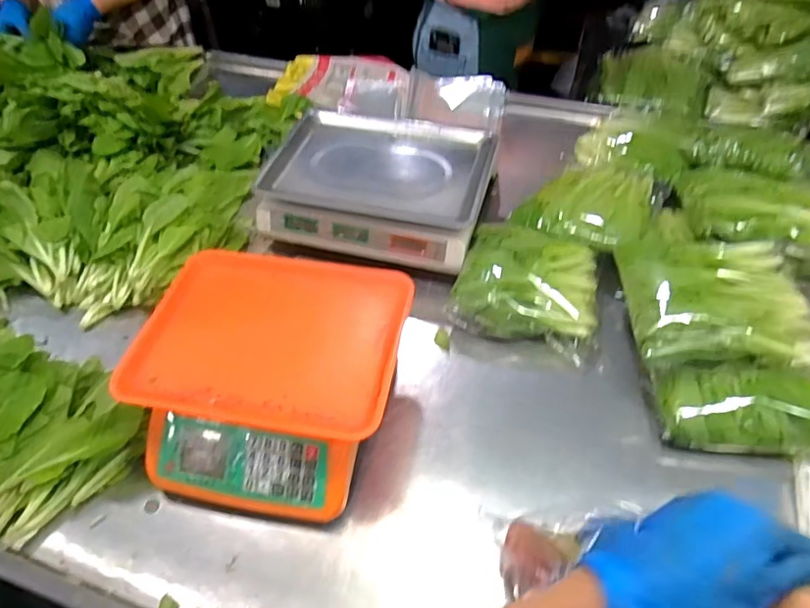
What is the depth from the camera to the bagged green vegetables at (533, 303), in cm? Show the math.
Opposite edges: (455, 280), (598, 326)
Actual span across the line of sight ≈ 21.1 cm
Apparent span = √((598 − 455)² + (326 − 280)²) = 150 px
Focal length ≈ 550 px
Distance from the camera = focal length × actual span / apparent span = 550 × 21.1 / 150 = 77.4 cm
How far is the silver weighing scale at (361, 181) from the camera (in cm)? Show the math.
Opposite edges: (261, 169), (481, 209)
Actual span across the line of sight ≈ 35.9 cm
Apparent span = √((481 − 261)² + (209 − 169)²) = 224 px
Distance from the camera = focal length × actual span / apparent span = 550 × 35.9 / 224 = 88.1 cm
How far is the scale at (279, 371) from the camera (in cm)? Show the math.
Opposite edges: (119, 361), (383, 418)
Actual span across the line of sight ≈ 32.2 cm
Apparent span = √((383 − 119)² + (418 − 361)²) = 270 px
Distance from the camera = focal length × actual span / apparent span = 550 × 32.2 / 270 = 65.6 cm
